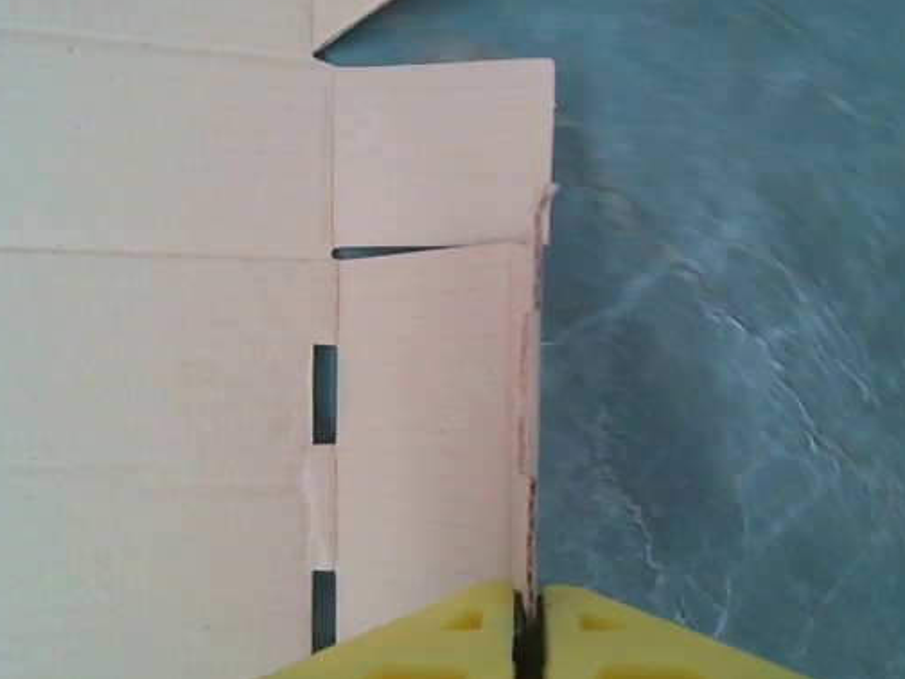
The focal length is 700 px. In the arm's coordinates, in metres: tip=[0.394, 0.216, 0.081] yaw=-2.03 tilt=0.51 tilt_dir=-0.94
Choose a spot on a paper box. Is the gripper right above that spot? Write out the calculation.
Paper box: pixel (164, 169)
Going straight down, the gripper lands at: (473, 526)
Error right in the image ≈ -0.060 m
Error up in the image ≈ 0.071 m
Image right, in the arm's axes = (cos(yaw), sin(yaw)) = (cos(-2.03), sin(-2.03)) = (-0.443, -0.896)
Image up, in the arm's axes = (-sin(yaw), cos(yaw)) = (0.896, -0.443)
Move = error right × image right + error up × image up = -0.060 × (-0.443, -0.896) + 0.071 × (0.896, -0.443) = (0.090, 0.022) m
Target = tip + move = (0.394, 0.216) + (0.090, 0.022) = (0.484, 0.238) m
Length of the move = √(0.090² + 0.022²) = 0.093 m
Lined up (within 0.02 m)? 0.093 ≥ 0.02, so no
